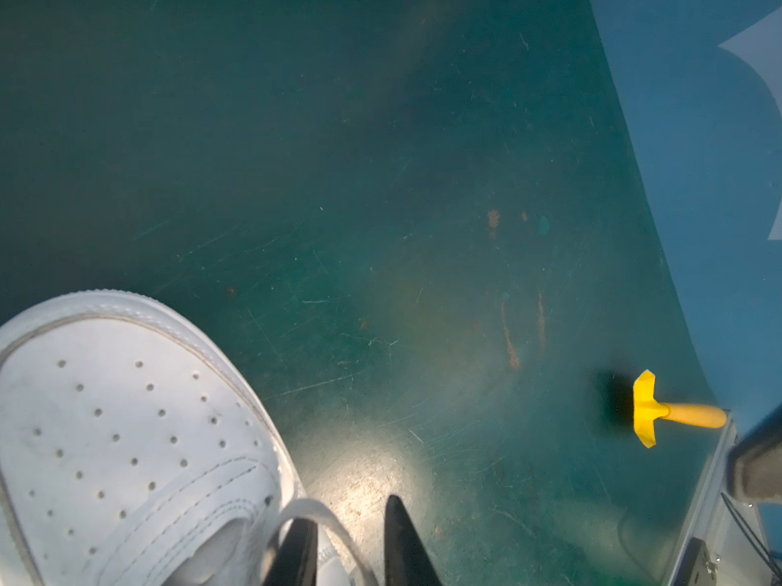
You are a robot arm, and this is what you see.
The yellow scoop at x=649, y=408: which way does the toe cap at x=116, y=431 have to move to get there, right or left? Right
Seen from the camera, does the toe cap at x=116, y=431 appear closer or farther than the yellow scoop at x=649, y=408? Closer
